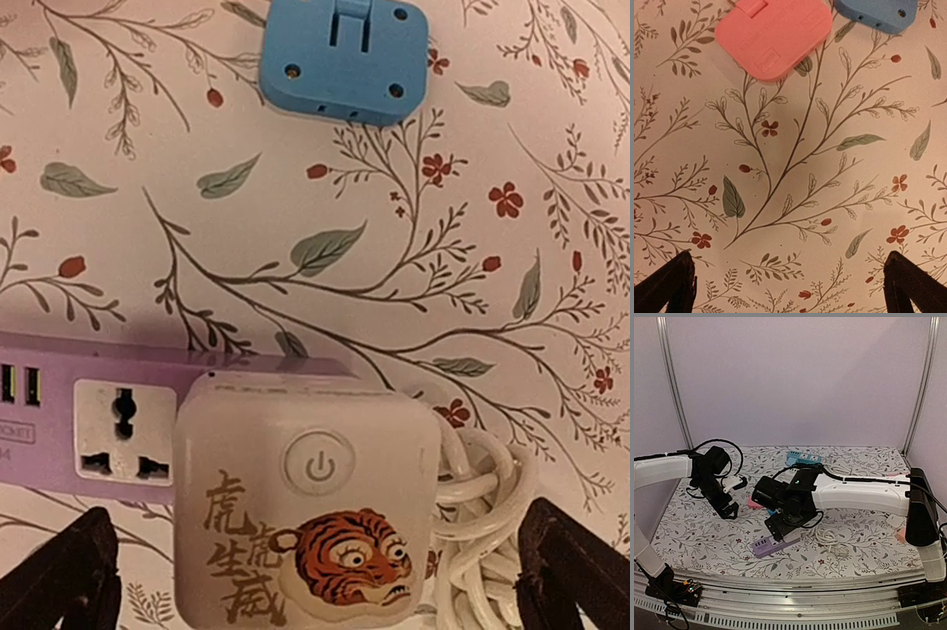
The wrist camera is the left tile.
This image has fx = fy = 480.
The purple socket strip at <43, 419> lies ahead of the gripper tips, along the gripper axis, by 4 cm.
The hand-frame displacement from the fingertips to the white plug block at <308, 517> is 0 cm left, 1 cm up and 0 cm back.
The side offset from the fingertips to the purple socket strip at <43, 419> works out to 9 cm left.
